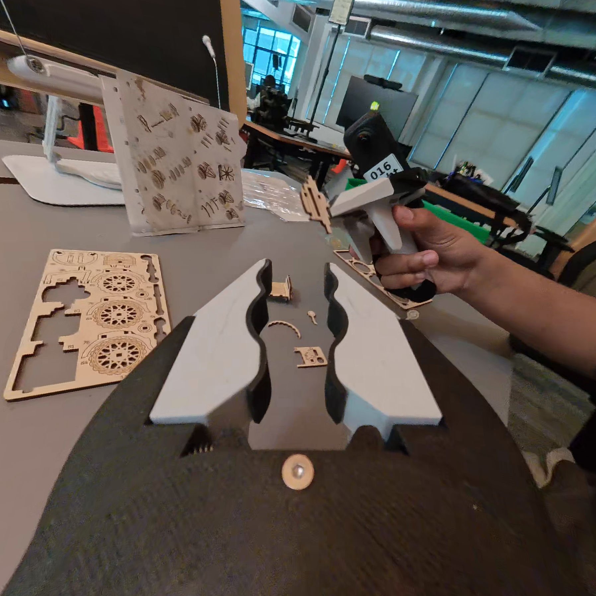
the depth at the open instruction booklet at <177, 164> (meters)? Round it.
Roughly 0.34m
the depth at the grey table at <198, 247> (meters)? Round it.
Roughly 0.35m
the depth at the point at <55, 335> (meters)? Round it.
Roughly 0.20m
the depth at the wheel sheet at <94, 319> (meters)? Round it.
Roughly 0.21m
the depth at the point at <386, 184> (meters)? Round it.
Roughly 0.20m
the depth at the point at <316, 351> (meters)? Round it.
Roughly 0.26m
